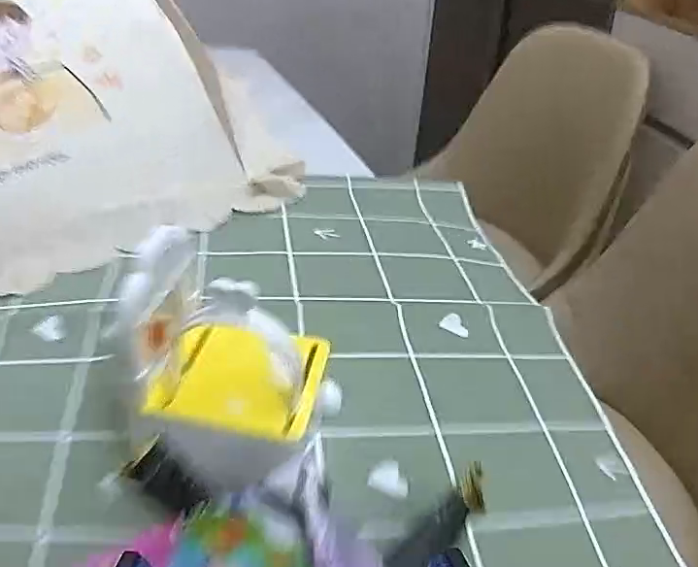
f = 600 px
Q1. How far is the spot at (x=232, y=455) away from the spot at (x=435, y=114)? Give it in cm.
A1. 180.0 centimeters.

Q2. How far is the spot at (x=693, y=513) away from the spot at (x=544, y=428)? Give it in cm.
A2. 57.5 centimeters.

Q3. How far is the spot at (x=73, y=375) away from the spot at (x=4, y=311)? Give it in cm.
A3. 7.4 centimeters.

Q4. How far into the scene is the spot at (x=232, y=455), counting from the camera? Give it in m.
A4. 0.196 meters.

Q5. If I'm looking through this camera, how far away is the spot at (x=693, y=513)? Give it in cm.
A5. 63.9 centimeters.

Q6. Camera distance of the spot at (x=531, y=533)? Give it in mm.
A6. 198 millimeters.

